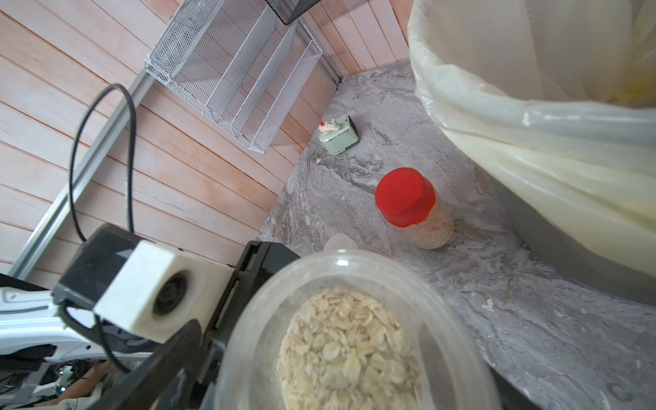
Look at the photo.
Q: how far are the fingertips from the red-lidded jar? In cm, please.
Around 21.6 cm to the red-lidded jar.
